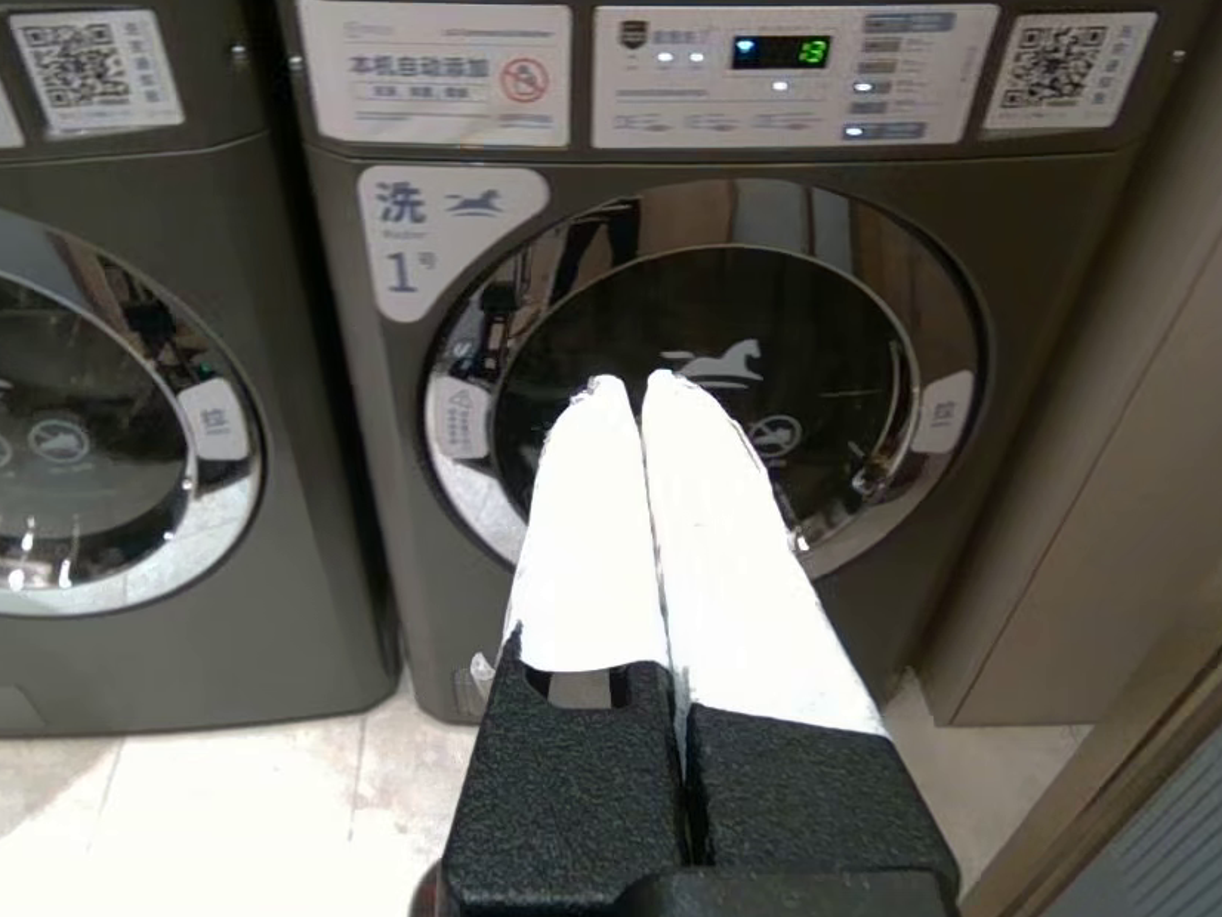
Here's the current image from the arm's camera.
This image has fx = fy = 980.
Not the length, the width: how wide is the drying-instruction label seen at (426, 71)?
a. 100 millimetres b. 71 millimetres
a

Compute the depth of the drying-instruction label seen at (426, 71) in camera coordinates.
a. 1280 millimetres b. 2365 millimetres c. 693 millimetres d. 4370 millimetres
c

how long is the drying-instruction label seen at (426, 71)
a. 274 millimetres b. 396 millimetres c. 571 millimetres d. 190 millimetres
d

